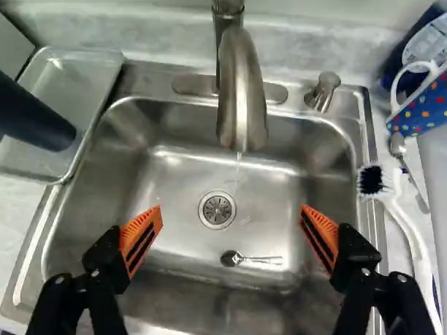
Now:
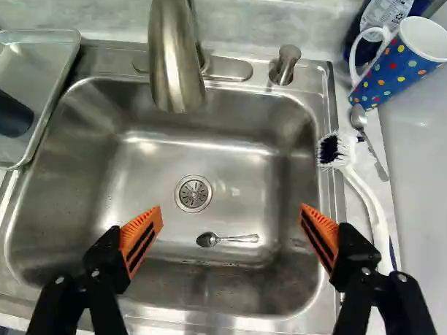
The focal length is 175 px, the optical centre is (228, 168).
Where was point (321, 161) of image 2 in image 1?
[362, 191]
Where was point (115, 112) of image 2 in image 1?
[148, 127]
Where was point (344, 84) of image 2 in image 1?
[380, 109]
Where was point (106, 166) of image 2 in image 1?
[135, 178]
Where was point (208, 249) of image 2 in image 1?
[231, 269]
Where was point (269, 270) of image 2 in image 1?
[295, 296]
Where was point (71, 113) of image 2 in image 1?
[109, 129]
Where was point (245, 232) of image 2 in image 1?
[270, 253]
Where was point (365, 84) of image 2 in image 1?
[407, 114]
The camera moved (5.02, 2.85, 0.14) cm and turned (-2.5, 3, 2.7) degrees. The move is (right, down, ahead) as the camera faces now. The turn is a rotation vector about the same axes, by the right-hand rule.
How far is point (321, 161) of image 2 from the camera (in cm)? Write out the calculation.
In image 1: (362, 191)
Lens distortion: small
Corrected for the turn = (362, 191) rotated by (2.5, -3, -2.7) degrees = (348, 177)
Shift in x = 348 - 321 = 27 px
Pixels from centre = 348 - 228 = 120 px
Depth = (focal length * move right - pixels from centre * move ahead) / shift = (175 * 5.02 - 120 * 0.14) / 27 = (878.5 - 16.8) / 27 = 861.7 / 27 = 31.9 cm
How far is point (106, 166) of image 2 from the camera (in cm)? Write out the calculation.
In image 1: (135, 178)
Lens distortion: small
Corrected for the turn = (135, 178) rotated by (2.5, -3, -2.7) degrees = (124, 175)
Shift in x = 124 - 106 = 18 px
Pixels from centre = 124 - 228 = -104 px
Depth = (focal length * move right - pixels from centre * move ahead) / shift = (175 * 5.02 - (-104) * 0.14) / 18 = (878.5 - (-14.56)) / 18 = 893.06 / 18 = 49.6 cm
